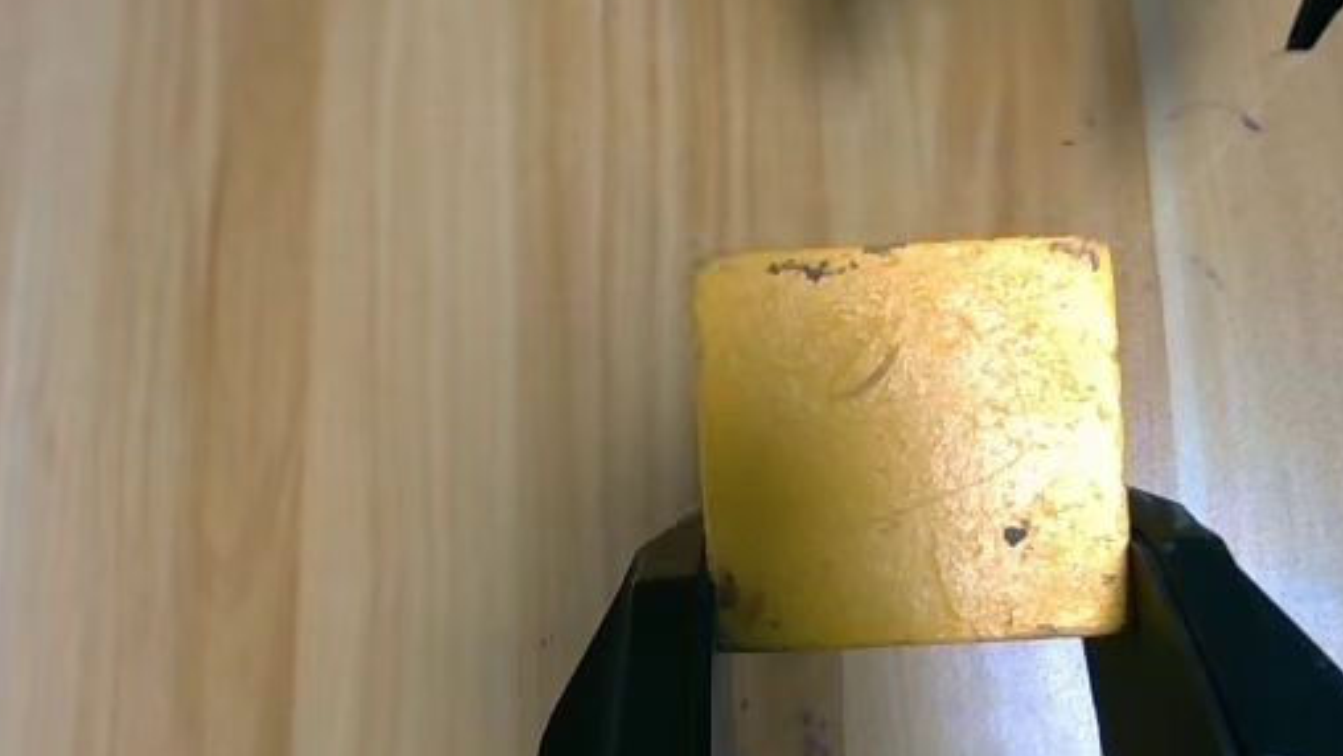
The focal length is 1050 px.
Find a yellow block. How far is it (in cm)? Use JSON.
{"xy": [910, 400], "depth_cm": 11.0}
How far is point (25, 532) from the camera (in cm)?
27.3
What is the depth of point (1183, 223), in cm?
25.4
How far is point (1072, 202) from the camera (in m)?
0.258
